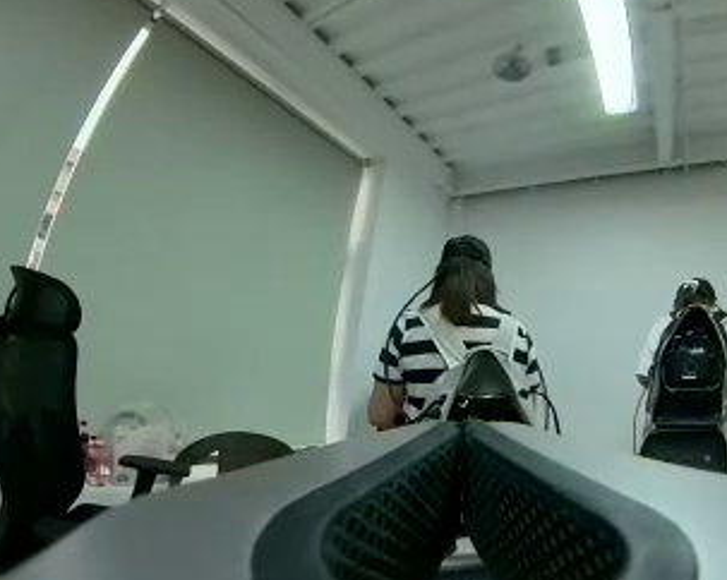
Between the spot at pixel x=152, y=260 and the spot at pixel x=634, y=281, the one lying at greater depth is the spot at pixel x=634, y=281.
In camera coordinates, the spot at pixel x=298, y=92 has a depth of 2.81 m.
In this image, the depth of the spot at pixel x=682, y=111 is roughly 2.17 m.
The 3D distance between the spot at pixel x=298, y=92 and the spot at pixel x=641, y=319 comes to 3.74 m.
